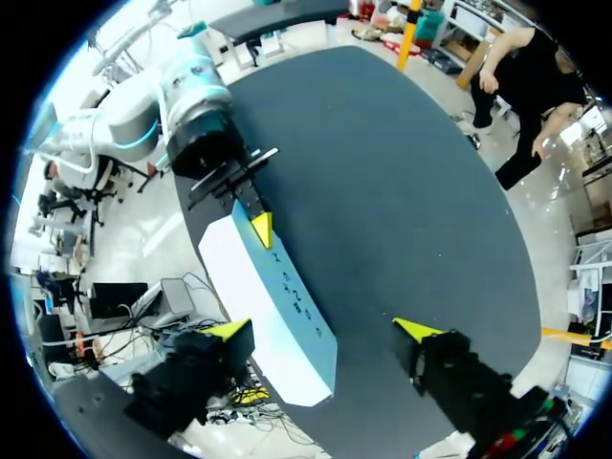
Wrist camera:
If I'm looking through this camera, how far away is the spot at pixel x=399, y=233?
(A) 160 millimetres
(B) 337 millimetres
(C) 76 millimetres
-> (B) 337 millimetres
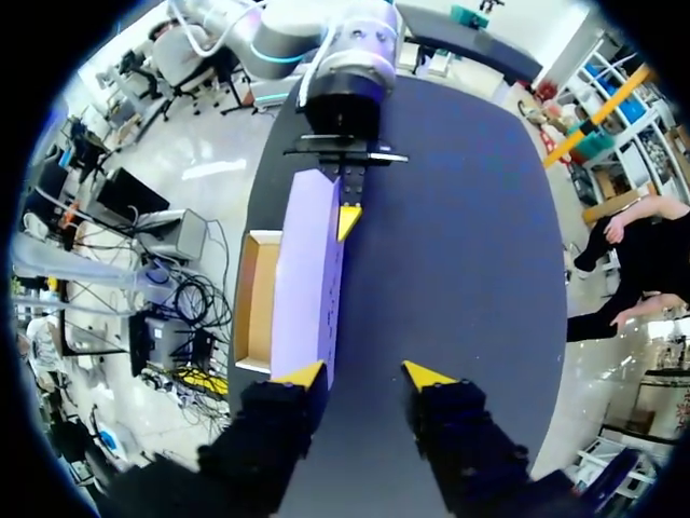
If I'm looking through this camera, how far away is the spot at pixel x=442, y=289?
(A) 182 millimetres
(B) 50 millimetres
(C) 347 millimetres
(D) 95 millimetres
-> (C) 347 millimetres
